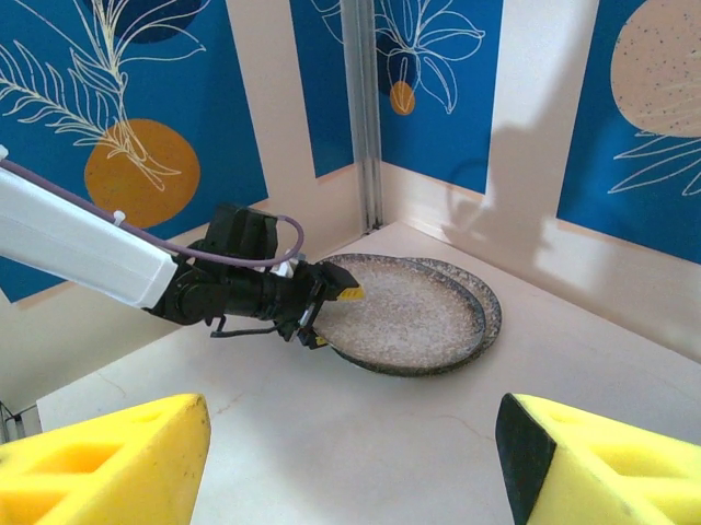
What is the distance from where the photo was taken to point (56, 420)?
570 millimetres

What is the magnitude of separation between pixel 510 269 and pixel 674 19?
406 mm

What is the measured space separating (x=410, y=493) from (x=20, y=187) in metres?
0.44

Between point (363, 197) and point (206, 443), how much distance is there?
0.86 m

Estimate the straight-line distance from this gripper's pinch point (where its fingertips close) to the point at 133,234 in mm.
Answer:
341

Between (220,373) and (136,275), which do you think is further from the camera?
(220,373)

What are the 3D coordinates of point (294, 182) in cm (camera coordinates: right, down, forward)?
(-10.2, -15.1, 80.8)

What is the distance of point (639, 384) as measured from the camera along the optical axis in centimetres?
52.9

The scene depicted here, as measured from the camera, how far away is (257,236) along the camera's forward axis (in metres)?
0.47

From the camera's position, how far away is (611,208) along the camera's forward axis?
0.57m

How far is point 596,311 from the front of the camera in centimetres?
64.9

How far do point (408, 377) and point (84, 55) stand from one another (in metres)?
0.58

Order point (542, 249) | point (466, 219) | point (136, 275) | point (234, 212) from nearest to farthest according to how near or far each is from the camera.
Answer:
point (136, 275)
point (234, 212)
point (542, 249)
point (466, 219)

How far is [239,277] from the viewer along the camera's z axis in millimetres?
460

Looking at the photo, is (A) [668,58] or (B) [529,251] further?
(B) [529,251]

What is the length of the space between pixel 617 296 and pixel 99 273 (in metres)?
0.65

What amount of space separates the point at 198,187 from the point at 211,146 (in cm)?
7.0

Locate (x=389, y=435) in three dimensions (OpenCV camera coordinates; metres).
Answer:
(0.048, 0.204, 0.504)

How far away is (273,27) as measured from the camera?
0.67 metres

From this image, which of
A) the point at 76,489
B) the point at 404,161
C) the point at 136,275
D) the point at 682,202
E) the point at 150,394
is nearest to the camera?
the point at 76,489

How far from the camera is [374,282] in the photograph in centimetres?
70.2

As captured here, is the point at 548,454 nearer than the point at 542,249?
Yes

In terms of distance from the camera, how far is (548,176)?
2.032ft

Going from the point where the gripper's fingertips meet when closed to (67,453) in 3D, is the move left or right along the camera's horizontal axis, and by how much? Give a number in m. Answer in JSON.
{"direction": "left", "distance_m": 0.048}

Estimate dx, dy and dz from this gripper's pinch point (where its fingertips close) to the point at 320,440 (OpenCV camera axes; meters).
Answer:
(-0.034, 0.178, 0.415)

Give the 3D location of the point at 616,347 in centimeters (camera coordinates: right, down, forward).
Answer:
(36.5, 11.6, 58.2)

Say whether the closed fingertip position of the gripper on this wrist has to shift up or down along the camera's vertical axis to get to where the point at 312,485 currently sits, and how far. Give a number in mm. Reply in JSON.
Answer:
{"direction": "down", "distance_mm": 208}
